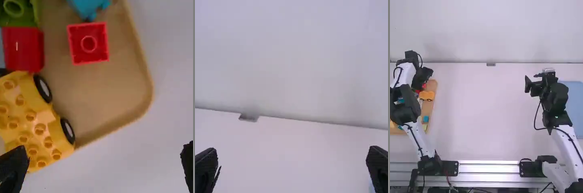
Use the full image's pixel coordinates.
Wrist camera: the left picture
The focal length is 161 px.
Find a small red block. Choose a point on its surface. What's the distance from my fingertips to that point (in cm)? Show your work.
Where the fingertips would meet: at (105, 154), depth ≈ 9.5 cm
Small red block: at (88, 44), depth ≈ 13.4 cm
Forward = object depth - fingertip depth = 13.4 - 9.5 = 3.9 cm
Right of the fingertips ≈ -1.4 cm
Down from the fingertips ≈ -7.8 cm
Distance = √(forward² + right² + down²) = √(3.9² + (-1.4)² + (-7.8)²) = 8.8 cm
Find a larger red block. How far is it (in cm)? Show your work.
Location: (23, 49)
Edges: (22, 27), (22, 70)
Size in pixels = 70 - 27 = 43 px
Real size ≈ 3.2 cm
Depth = focal length × real size / size in pixels = 161 × 3.2 / 43 = 12.0 cm
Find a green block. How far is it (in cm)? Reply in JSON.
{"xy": [14, 8], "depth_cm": 11.9}
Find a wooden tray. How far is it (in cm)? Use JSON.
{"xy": [111, 88], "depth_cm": 17.2}
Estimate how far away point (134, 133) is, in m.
0.199
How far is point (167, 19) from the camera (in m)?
0.166
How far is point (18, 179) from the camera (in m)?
0.084
